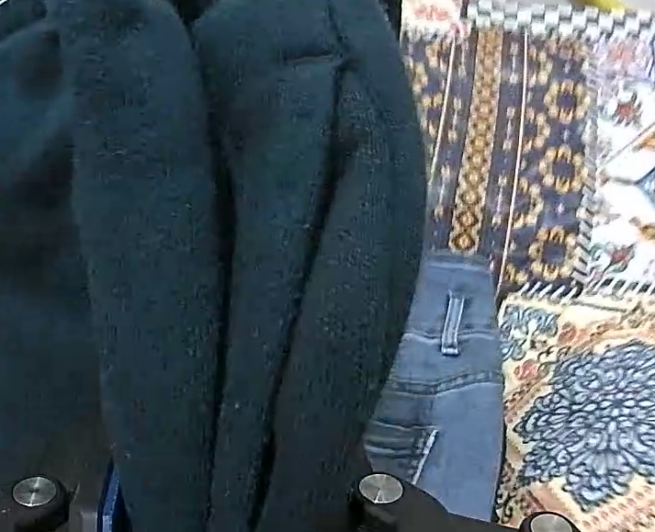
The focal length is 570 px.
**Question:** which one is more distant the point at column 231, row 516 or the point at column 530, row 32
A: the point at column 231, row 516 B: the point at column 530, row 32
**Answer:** B: the point at column 530, row 32

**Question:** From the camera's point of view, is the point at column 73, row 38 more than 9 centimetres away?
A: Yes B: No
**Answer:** B: No

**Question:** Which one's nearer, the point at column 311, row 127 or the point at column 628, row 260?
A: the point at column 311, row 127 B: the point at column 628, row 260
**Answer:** A: the point at column 311, row 127

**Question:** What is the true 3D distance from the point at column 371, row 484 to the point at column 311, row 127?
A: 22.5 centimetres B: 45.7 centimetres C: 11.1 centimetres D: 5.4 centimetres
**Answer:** D: 5.4 centimetres

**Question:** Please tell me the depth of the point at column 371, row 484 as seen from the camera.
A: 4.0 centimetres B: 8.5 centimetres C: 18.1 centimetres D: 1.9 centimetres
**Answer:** B: 8.5 centimetres

